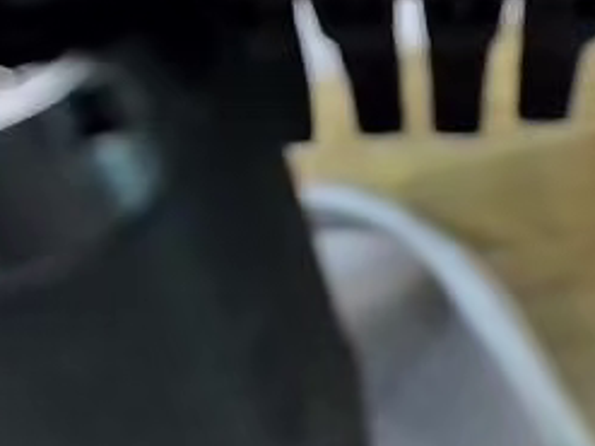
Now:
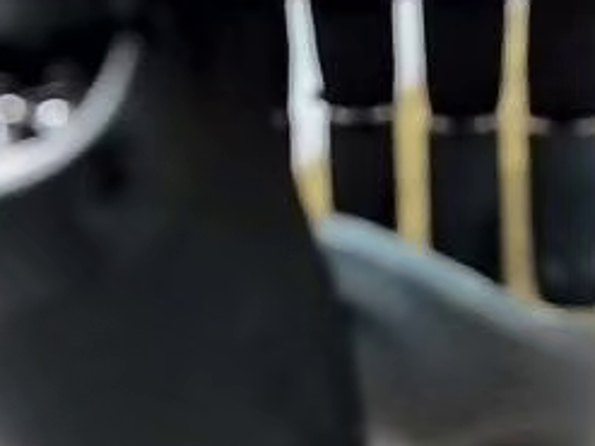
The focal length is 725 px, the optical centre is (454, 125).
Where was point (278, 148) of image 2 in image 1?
on the gripper
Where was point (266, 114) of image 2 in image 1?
on the gripper
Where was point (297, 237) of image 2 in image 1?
on the gripper
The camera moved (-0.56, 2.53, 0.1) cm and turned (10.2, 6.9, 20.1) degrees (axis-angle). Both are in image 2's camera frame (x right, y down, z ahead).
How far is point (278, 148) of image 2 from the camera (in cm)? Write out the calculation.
Match in image 1: it moves with the camera, so can't triangulate
Depth ≈ 7.2 cm
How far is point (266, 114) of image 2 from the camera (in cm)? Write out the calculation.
Match in image 1: it moves with the camera, so can't triangulate
Depth ≈ 7.0 cm
